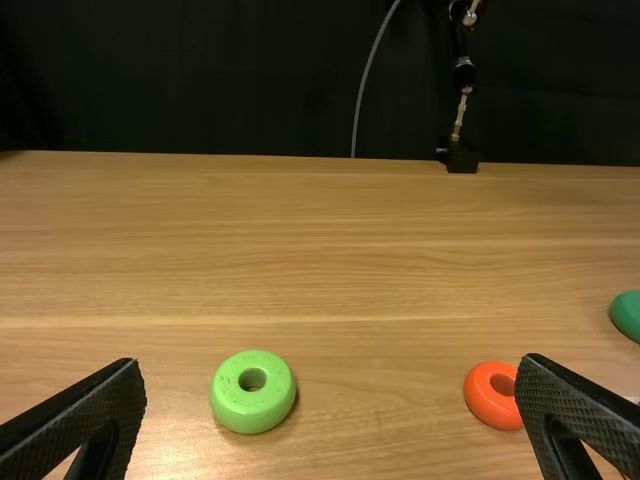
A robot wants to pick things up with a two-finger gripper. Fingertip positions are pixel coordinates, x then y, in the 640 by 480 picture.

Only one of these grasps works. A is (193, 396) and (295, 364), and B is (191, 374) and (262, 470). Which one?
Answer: A

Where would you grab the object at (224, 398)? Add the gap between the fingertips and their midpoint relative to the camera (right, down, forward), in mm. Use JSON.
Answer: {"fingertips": [[192, 406], [311, 391]], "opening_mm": 73, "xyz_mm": [-43, 100, 242]}

